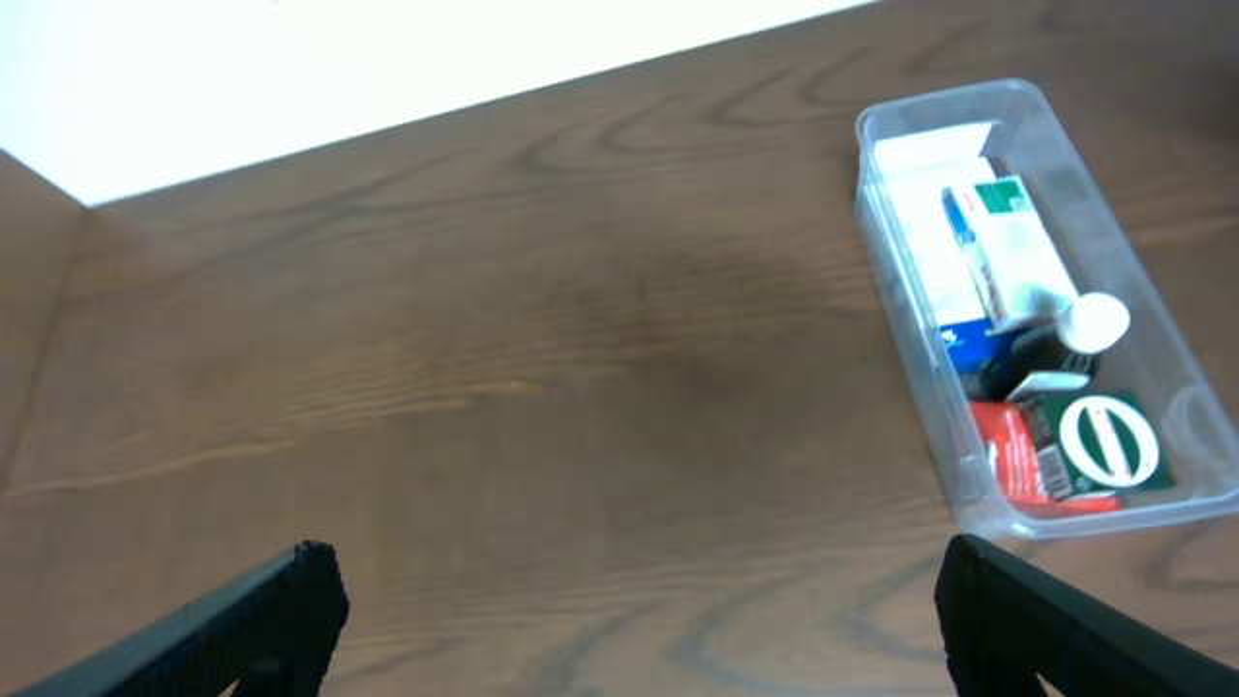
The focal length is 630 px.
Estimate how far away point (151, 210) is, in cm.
70.0
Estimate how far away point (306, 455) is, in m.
0.54
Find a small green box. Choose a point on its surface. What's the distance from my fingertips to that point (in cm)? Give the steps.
Where the fingertips would meet: at (618, 572), depth ≈ 9.5 cm
Small green box: at (1094, 438), depth ≈ 37.6 cm
Ahead = object depth − fingertip depth = 37.6 − 9.5 = 28.1 cm
Right of the fingertips ≈ 28.5 cm
Down from the fingertips ≈ 2.0 cm
Straight-line distance = √(ahead² + right² + down²) = √(28.1² + 28.5² + 2.0²) = 40.1 cm
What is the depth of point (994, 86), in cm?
46.0
